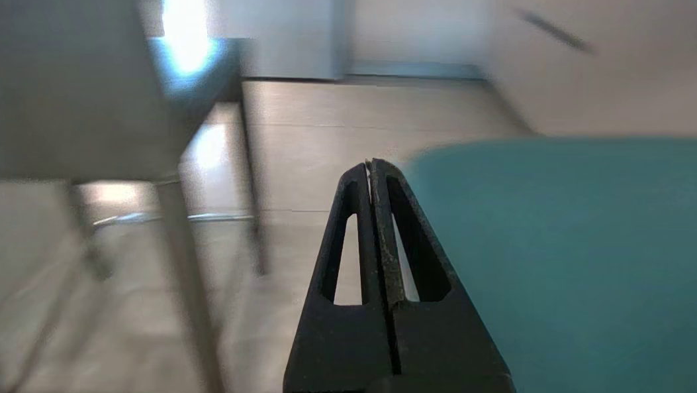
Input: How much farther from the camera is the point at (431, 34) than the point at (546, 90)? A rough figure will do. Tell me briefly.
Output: 0.7 m behind.
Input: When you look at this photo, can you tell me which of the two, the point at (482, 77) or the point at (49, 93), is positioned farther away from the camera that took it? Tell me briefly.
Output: The point at (482, 77) sits farther back.
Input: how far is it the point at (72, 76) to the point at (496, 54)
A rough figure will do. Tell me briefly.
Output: That's roughly 1.9 m.
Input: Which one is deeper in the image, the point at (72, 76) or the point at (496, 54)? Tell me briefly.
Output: It's the point at (496, 54).
